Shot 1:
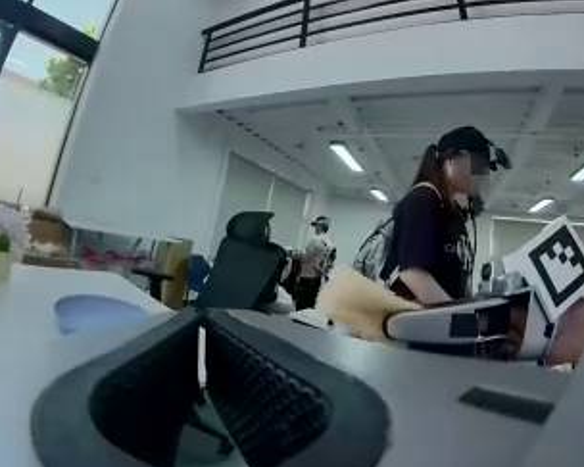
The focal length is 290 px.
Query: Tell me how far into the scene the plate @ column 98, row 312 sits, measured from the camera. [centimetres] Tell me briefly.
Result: Close to 63 centimeters.
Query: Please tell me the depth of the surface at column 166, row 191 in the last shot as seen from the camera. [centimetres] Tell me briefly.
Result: About 333 centimeters from the camera.
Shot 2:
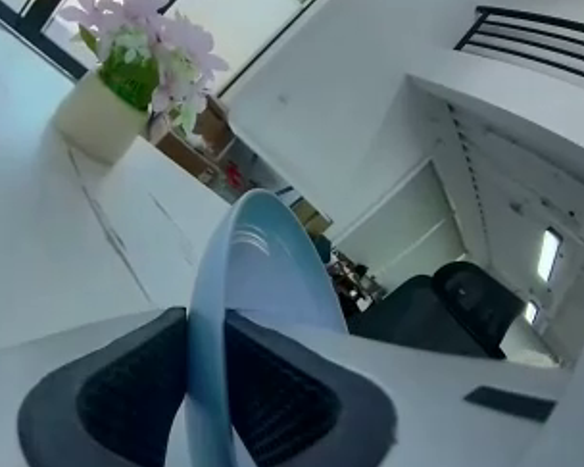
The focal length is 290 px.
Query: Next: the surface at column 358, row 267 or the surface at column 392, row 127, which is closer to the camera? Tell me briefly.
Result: The surface at column 392, row 127, it seems.
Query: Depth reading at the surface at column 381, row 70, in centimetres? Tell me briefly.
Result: That's 260 centimeters.
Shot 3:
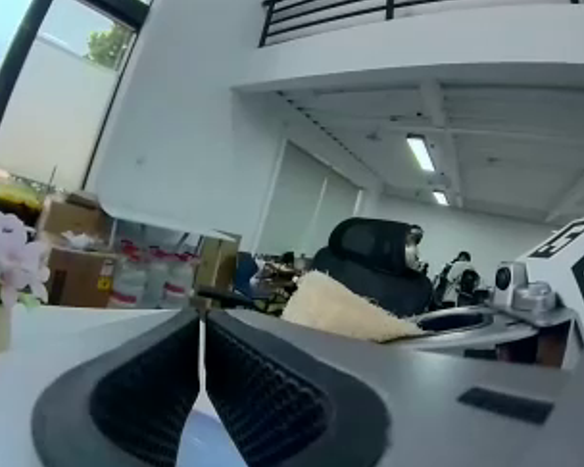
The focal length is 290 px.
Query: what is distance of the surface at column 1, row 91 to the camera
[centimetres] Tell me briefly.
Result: That's 131 centimeters.
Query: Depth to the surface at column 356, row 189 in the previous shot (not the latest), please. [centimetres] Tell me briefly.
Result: It's about 343 centimeters away.
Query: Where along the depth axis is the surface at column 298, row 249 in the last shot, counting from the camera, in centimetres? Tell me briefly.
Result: 496 centimeters.
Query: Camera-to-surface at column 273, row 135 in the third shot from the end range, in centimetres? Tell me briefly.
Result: 453 centimeters from the camera.
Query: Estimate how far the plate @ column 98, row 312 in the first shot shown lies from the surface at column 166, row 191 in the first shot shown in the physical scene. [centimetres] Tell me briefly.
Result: Close to 298 centimeters.
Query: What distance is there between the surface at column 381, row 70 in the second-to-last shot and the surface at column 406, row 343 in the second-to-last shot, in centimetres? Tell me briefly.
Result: approx 256 centimeters
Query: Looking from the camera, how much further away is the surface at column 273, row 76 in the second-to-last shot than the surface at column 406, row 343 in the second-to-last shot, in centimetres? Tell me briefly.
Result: 131 centimeters more distance.
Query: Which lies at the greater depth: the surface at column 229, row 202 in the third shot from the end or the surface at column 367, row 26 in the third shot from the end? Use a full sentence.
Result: That's the surface at column 229, row 202 in the third shot from the end.
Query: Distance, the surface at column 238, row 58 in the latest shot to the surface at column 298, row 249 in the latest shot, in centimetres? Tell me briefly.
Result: Around 311 centimeters.
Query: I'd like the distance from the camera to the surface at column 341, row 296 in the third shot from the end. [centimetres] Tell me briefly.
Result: 28 centimeters, roughly.
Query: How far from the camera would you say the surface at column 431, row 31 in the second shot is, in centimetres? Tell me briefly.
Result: It's roughly 254 centimeters from the lens.
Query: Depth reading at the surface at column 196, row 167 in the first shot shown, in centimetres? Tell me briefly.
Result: 371 centimeters or so.
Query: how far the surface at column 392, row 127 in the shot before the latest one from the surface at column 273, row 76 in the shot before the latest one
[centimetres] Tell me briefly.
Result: Looks like 150 centimeters.
